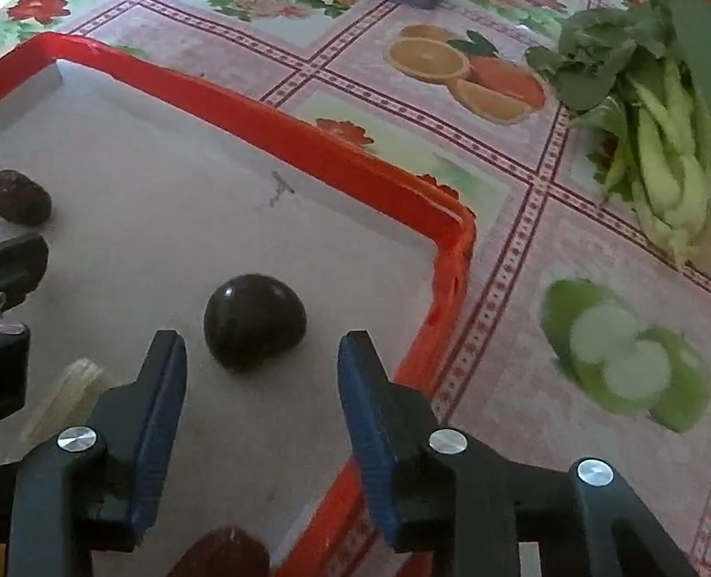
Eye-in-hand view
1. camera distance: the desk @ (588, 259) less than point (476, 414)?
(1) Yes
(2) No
2
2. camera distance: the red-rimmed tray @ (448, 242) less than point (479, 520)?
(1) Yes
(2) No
2
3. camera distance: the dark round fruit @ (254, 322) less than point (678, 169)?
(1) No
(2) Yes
2
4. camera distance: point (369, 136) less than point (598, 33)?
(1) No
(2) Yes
2
